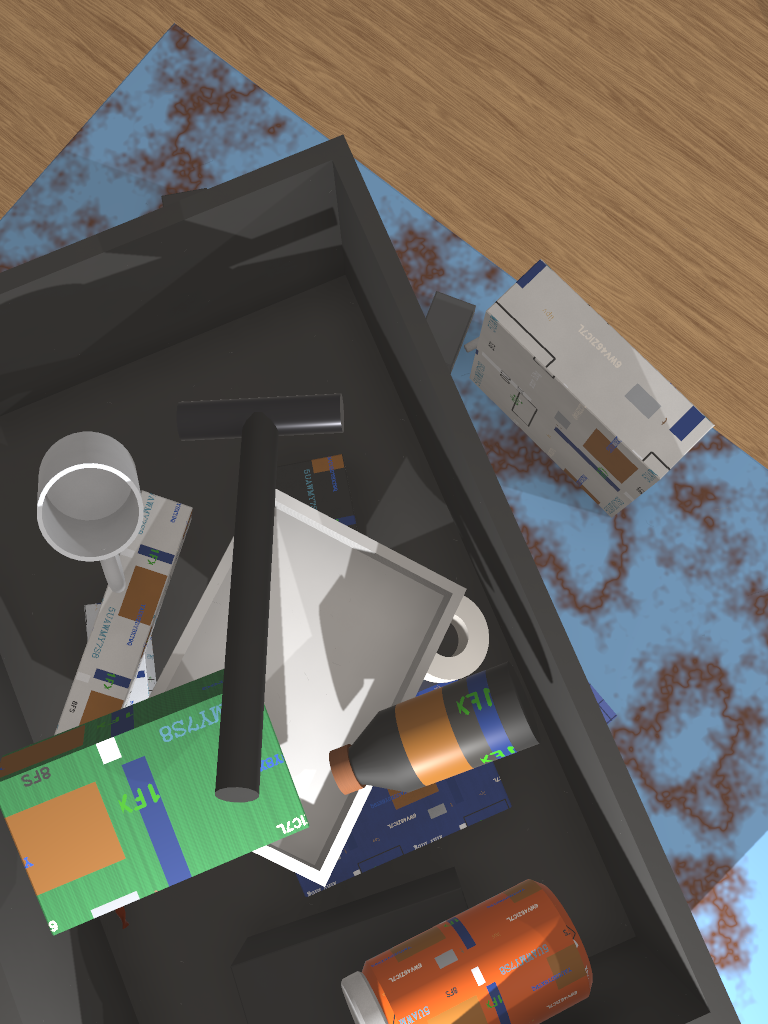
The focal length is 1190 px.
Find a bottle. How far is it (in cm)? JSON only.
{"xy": [439, 734], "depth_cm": 74.3}
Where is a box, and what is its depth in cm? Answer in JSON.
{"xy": [137, 804], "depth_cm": 70.3}
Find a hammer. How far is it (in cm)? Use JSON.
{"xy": [251, 561], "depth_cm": 73.1}
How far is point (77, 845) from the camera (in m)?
0.697
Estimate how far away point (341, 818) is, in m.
0.799
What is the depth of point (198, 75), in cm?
102.1
